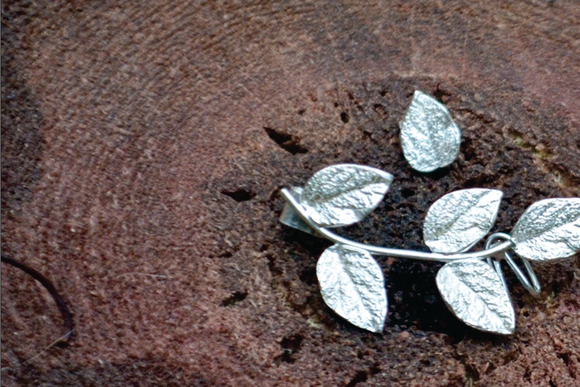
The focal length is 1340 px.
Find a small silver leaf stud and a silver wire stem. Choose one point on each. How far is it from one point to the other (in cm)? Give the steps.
Small silver leaf stud: at (428, 134), depth ≈ 18.2 cm
Silver wire stem: at (395, 252), depth ≈ 18.0 cm
Offset across the image ≈ 1.7 cm
Depth offset = 18.2 − 18.0 = 0.2 cm
Total distance = √(offset across the image² + depth offset²) = √(1.7² + 0.2²) = 1.7 cm
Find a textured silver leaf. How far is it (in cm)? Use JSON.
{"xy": [344, 194], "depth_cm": 17.7}
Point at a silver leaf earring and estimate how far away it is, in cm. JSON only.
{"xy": [439, 231], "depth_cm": 17.9}
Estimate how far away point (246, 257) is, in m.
0.177
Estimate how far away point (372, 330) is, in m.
0.174
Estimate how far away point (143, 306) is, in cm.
17.1
